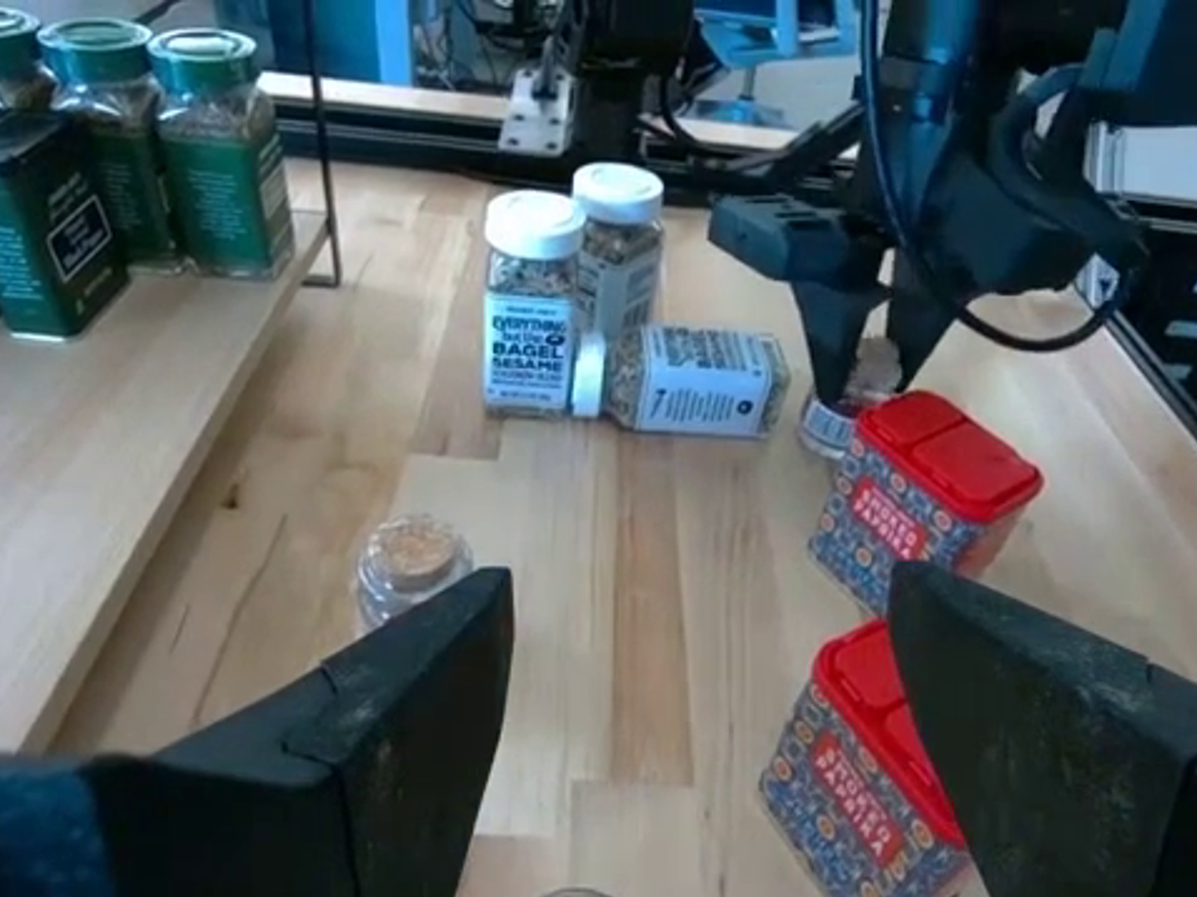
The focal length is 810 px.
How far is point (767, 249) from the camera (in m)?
0.320
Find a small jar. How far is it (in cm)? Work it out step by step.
Position in the image: (416, 559)
Endpoints: (360, 588), (457, 531)
Size in pixels = sqrt((457 - 360)**2 + (588 - 531)**2) = 113 px
True size ~ 3.8 cm
Depth = focal length * true size / size in pixels = 810 * 3.8 / 113 = 27.2 cm
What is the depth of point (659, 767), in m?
0.291
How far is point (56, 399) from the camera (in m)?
0.331
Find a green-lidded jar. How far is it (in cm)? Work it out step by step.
Position in the image: (216, 116)
Endpoints: (169, 163), (280, 143)
Size in pixels = sqrt((280 - 169)**2 + (163 - 143)**2) = 113 px
True size ~ 5.0 cm
Depth = focal length * true size / size in pixels = 810 * 5.0 / 113 = 35.8 cm
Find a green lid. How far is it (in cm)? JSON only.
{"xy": [204, 58], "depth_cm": 34.5}
